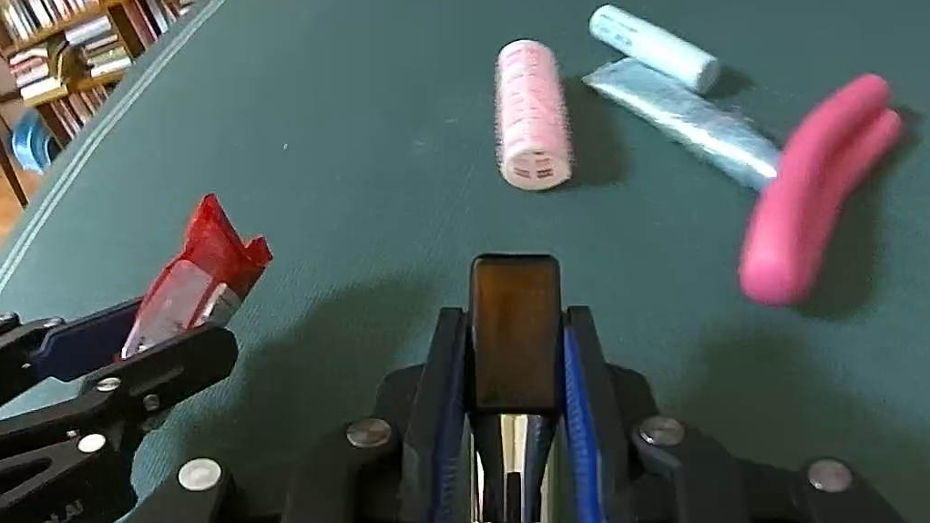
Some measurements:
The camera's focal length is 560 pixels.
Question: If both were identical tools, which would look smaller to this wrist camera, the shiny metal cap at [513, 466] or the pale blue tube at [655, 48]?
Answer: the pale blue tube

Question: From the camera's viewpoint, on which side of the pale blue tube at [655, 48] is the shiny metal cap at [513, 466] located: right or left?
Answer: left

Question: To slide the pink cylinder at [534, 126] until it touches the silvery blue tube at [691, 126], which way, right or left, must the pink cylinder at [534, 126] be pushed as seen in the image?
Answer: right

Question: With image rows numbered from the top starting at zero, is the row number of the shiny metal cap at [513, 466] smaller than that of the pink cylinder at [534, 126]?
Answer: no

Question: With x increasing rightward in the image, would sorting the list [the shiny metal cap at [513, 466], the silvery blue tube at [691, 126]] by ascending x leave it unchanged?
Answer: yes

